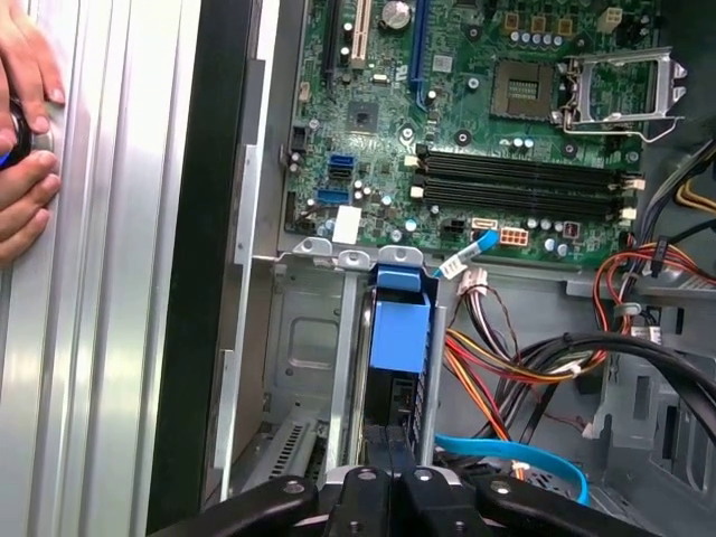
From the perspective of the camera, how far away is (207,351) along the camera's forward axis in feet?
0.518

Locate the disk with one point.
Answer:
(398, 336)

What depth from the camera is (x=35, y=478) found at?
337mm

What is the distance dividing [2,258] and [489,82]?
0.375m

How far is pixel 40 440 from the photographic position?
33.7cm

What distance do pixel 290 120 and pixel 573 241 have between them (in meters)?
0.214

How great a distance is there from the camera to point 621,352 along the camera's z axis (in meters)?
0.264

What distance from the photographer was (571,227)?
29.9 centimetres

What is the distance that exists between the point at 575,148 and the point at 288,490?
11.69 inches

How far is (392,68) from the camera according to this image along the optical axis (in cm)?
31.0

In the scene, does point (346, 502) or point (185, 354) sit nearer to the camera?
point (346, 502)

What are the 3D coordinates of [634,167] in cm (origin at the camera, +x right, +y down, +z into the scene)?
(19.2, -7.4, 30.3)

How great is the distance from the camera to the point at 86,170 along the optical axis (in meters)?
0.336

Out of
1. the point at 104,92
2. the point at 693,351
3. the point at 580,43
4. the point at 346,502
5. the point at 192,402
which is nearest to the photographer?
the point at 346,502

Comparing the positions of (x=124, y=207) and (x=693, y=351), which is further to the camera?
(x=124, y=207)

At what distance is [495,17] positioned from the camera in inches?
12.12

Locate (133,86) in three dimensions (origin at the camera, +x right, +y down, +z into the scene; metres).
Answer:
(-0.172, -0.144, 0.335)

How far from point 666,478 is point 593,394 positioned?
74 millimetres
